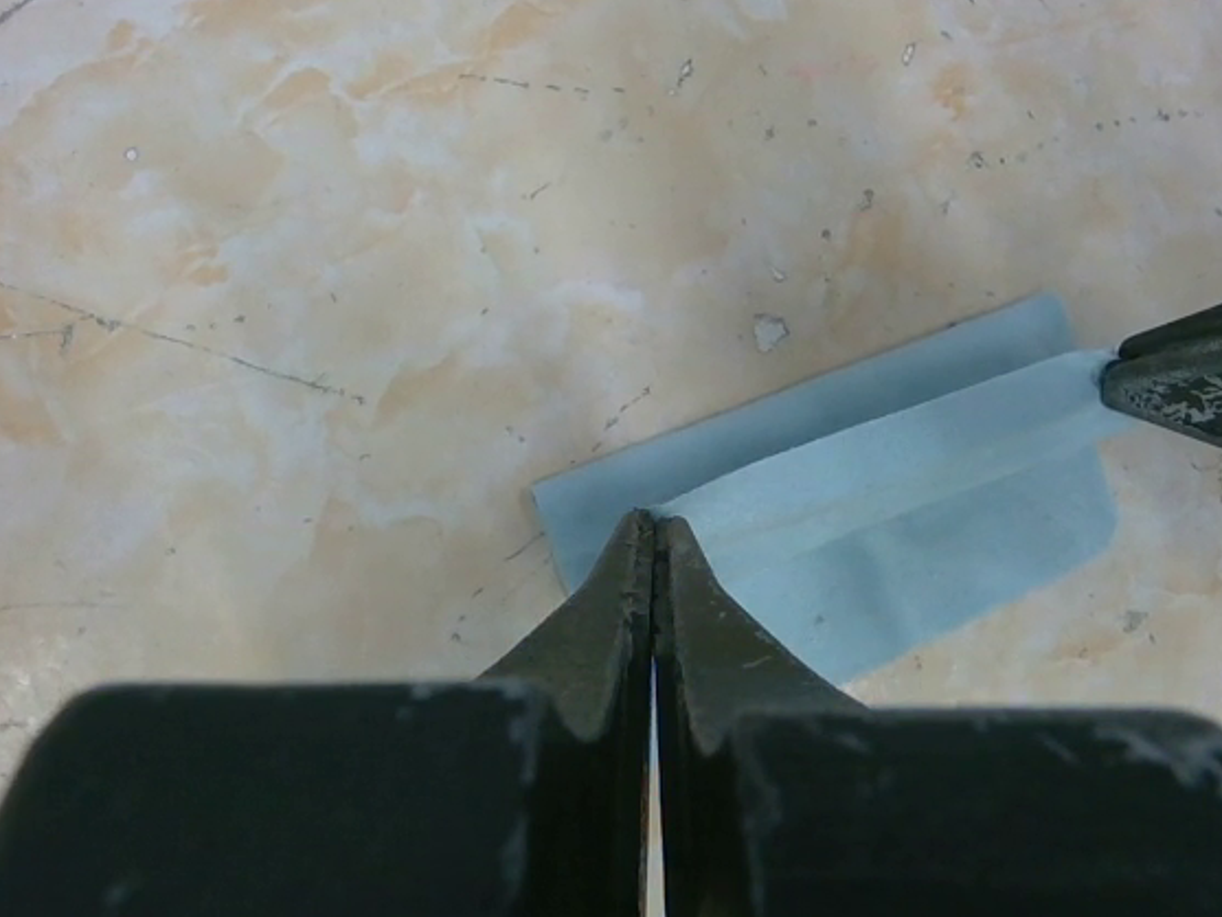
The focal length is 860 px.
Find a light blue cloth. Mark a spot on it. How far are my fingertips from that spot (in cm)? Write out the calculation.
Where the fingertips would meet: pixel (657, 540), depth ≈ 14.9 cm
Light blue cloth: pixel (896, 494), depth ≈ 18.7 cm
Forward = object depth - fingertip depth = 18.7 - 14.9 = 3.8 cm
Right of the fingertips ≈ 5.2 cm
Down from the fingertips ≈ -0.5 cm
Distance = √(forward² + right² + down²) = √(3.8² + 5.2² + (-0.5)²) = 6.5 cm
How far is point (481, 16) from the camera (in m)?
0.194
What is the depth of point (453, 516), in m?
0.179
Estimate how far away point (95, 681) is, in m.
0.161
